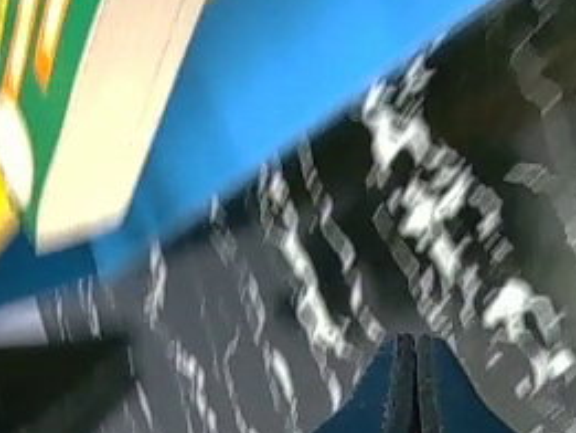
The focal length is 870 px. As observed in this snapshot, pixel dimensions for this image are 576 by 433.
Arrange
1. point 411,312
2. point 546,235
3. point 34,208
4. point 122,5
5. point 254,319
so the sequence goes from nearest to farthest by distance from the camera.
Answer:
point 122,5
point 34,208
point 546,235
point 411,312
point 254,319

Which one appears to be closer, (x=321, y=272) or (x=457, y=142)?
(x=457, y=142)

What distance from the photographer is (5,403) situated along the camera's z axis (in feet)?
1.28

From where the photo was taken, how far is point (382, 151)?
1.166 ft

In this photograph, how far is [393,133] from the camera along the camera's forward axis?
347mm

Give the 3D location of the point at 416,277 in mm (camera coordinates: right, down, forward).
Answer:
(54, 25, 360)

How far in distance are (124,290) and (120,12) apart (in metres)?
0.46

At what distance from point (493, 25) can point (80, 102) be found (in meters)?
0.17

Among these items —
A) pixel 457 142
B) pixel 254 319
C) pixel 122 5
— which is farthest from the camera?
pixel 254 319

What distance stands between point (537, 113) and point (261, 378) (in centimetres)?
25.7

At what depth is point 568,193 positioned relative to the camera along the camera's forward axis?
28.5cm

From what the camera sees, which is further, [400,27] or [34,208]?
[400,27]

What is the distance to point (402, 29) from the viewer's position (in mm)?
324

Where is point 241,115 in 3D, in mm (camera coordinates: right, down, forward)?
(-21, -48, 424)

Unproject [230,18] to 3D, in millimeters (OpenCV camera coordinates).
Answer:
(-25, -89, 400)

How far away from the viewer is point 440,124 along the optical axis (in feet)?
1.07

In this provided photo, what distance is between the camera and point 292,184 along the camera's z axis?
0.41m

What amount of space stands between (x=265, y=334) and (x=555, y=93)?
0.24 metres

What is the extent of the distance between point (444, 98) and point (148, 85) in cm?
16.3

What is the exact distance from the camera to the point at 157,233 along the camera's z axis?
535 mm

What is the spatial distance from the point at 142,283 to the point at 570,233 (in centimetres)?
34.8

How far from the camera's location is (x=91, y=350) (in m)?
0.41

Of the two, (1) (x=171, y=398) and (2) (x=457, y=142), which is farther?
(1) (x=171, y=398)
